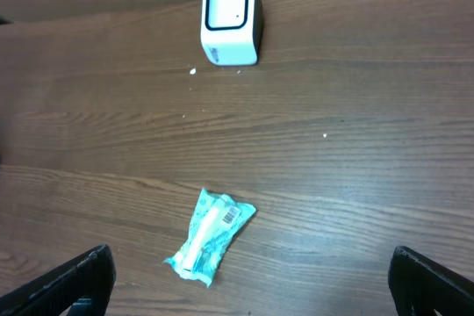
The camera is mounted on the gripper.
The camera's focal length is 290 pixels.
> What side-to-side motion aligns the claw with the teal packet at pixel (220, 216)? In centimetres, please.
Maybe 4.1 centimetres to the left.
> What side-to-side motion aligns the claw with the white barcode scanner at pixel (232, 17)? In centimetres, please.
Maybe 3.1 centimetres to the left.
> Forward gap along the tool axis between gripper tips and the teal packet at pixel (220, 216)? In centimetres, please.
Something like 24.3 centimetres.
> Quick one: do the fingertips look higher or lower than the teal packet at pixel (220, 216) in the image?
The fingertips are lower in the image.
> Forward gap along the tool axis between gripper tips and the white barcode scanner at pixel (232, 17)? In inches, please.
Roughly 16.5 inches.
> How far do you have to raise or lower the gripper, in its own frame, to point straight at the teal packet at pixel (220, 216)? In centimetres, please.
Go 16.0 centimetres down.
